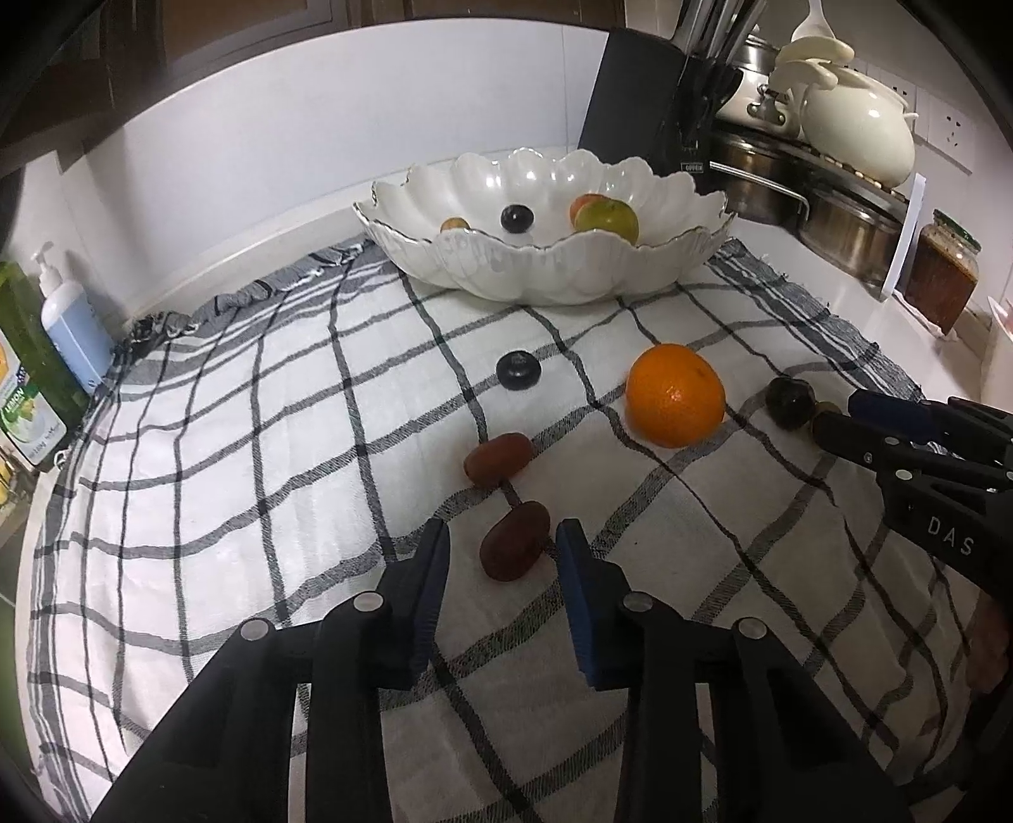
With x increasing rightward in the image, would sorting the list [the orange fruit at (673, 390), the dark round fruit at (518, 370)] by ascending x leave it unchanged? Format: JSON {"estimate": "no"}
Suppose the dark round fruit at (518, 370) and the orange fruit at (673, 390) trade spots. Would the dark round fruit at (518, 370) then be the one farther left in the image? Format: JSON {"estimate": "no"}
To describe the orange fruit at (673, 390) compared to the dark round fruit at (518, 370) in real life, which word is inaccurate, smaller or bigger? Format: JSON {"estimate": "smaller"}
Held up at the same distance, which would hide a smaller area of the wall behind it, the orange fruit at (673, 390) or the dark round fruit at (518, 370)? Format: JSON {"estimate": "the dark round fruit"}
